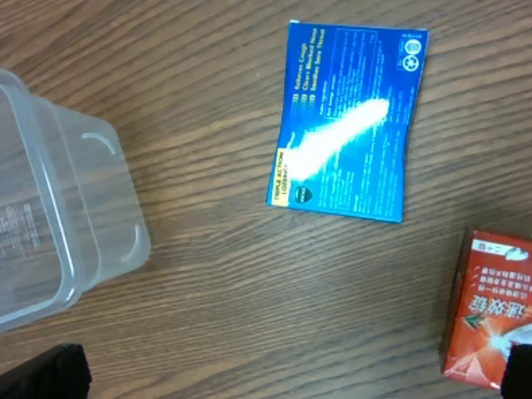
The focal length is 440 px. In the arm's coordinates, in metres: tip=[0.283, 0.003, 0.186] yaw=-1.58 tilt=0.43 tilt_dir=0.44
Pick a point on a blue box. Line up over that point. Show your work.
Blue box: pixel (354, 64)
Spot straight below the gripper: (348, 248)
Error right in the picture ≈ 0.004 m
Error up in the picture ≈ 0.111 m
Picture right, in the arm's axes = (cos(yaw), sin(yaw)) = (cos(-1.58), sin(-1.58)) = (-0.009, -1.000)
Picture up, in the arm's axes = (-sin(yaw), cos(yaw)) = (1.000, -0.009)
Move = error right × picture right + error up × picture up = 0.004 × (-0.009, -1.000) + 0.111 × (1.000, -0.009) = (0.111, -0.005) m
New position = tip + move = (0.283, 0.003) + (0.111, -0.005) = (0.394, -0.002) m
Length of the move = √(0.111² + (-0.005)²) = 0.111 m
Lined up before the move (within 0.02 m)? 0.111 ≥ 0.02, so no
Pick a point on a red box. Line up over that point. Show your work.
Red box: pixel (528, 282)
Spot straight below the gripper: (348, 248)
Error right in the picture ≈ 0.100 m
Error up in the picture ≈ -0.011 m
Picture right, in the arm's axes = (cos(yaw), sin(yaw)) = (cos(-1.58), sin(-1.58)) = (-0.009, -1.000)
Picture up, in the arm's axes = (-sin(yaw), cos(yaw)) = (1.000, -0.009)
Move = error right × picture right + error up × picture up = 0.100 × (-0.009, -1.000) + (-0.011) × (1.000, -0.009) = (-0.012, -0.100) m
New position = tip + move = (0.283, 0.003) + (-0.012, -0.100) = (0.271, -0.097) m
Length of the move = √((-0.012)² + (-0.100)²) = 0.101 m
Lined up before the move (within 0.02 m)? 0.101 ≥ 0.02, so no
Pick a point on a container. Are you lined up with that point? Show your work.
Container: pixel (4, 219)
Spot straight below the gripper: (348, 248)
Error right in the picture ≈ -0.271 m
Error up in the picture ≈ 0.014 m
Picture right, in the arm's axes = (cos(yaw), sin(yaw)) = (cos(-1.58), sin(-1.58)) = (-0.009, -1.000)
Picture up, in the arm's axes = (-sin(yaw), cos(yaw)) = (1.000, -0.009)
Move = error right × picture right + error up × picture up = -0.271 × (-0.009, -1.000) + 0.014 × (1.000, -0.009) = (0.016, 0.271) m
New position = tip + move = (0.283, 0.003) + (0.016, 0.271) = (0.299, 0.274) m
Length of the move = √(0.016² + 0.271²) = 0.271 m
Lined up (within 0.02 m)? 0.271 ≥ 0.02, so no
